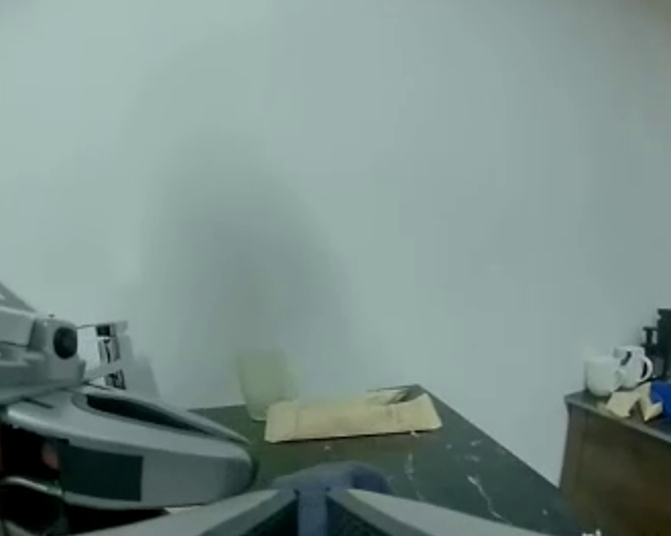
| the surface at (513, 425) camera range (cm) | 57.7 |
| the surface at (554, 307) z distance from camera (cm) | 61.9 |
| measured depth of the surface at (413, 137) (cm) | 59.9 |
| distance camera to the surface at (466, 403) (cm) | 56.2 |
